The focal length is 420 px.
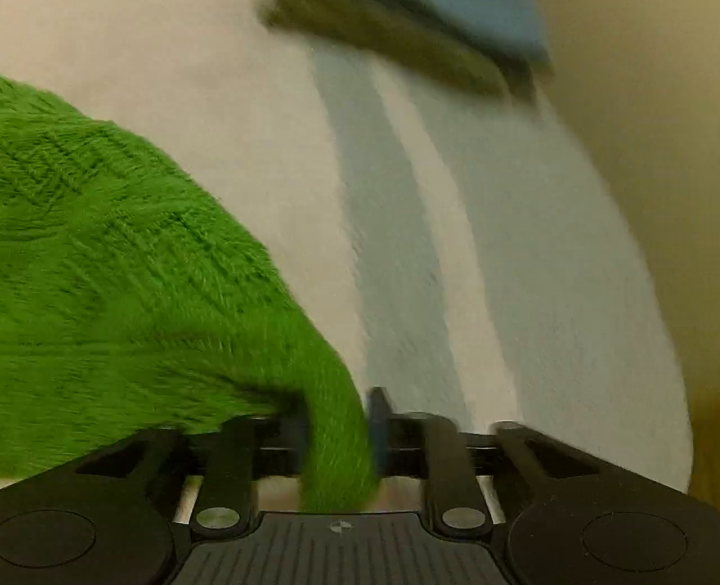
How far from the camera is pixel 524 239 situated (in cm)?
25.5

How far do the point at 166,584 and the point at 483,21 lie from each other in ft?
1.434

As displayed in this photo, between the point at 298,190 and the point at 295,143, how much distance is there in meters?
0.039

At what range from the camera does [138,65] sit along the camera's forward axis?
25.7 centimetres

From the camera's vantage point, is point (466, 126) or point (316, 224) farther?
point (466, 126)

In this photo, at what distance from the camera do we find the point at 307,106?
26.3cm

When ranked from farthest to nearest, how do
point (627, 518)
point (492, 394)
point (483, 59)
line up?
1. point (483, 59)
2. point (492, 394)
3. point (627, 518)

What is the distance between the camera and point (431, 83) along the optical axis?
1.037 ft

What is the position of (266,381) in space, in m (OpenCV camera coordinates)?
(-0.028, 0.026, 0.120)

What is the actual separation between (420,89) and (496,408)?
0.813 ft

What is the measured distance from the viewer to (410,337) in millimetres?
205

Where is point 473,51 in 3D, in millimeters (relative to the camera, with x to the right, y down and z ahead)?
(111, -231, 343)

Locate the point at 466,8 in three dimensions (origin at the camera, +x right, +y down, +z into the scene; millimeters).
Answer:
(104, -271, 322)

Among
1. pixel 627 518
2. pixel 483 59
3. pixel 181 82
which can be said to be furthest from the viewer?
pixel 483 59

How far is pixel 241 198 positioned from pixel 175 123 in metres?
0.080

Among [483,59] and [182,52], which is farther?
[483,59]

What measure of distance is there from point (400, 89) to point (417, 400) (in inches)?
9.25

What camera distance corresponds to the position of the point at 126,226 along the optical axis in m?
0.128

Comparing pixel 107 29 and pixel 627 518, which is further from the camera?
pixel 107 29

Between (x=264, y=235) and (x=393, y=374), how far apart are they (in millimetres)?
96

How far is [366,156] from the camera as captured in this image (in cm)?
25.2

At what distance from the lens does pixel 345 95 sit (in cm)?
27.8

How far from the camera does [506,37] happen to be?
1.088 feet
